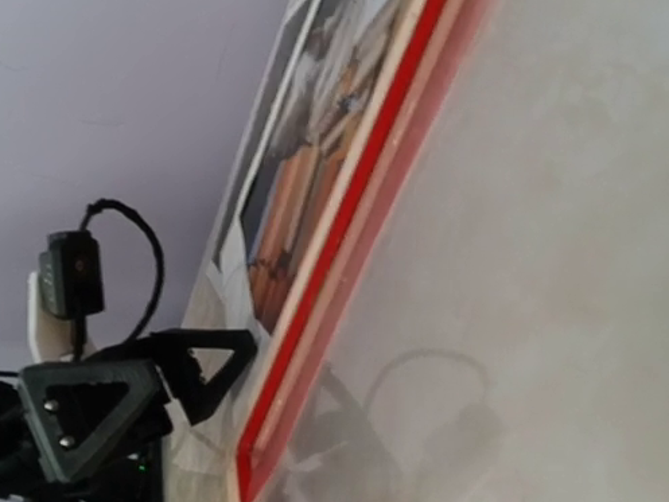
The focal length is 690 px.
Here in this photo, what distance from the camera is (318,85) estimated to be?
1.601ft

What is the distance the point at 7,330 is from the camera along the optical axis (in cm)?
84.5

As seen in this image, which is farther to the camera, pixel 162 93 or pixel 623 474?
pixel 162 93

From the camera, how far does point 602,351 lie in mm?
154

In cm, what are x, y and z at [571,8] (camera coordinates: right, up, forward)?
(7.5, 7.7, 20.6)

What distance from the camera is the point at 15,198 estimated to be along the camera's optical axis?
79.3 cm

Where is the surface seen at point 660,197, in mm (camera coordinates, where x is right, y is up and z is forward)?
(75, 13, 150)

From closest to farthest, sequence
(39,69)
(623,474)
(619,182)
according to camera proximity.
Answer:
(623,474), (619,182), (39,69)

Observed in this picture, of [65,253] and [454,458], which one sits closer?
[454,458]

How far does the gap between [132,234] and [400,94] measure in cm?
60.2

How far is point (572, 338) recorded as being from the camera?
6.51 inches

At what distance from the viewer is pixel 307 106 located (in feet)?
1.630

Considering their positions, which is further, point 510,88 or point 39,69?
point 39,69

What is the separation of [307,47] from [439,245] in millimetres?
361

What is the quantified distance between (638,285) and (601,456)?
0.129 ft

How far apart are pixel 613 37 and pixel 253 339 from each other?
30.2 centimetres

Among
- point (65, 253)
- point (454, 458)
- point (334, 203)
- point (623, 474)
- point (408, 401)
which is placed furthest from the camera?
point (65, 253)

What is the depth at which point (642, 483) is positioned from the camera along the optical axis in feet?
0.426

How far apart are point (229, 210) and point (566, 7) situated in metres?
0.518

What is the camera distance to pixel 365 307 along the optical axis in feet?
0.961

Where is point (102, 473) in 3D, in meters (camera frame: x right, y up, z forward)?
(-0.233, -0.224, 0.650)

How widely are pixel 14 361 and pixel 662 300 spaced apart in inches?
34.80

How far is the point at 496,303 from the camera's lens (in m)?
0.202
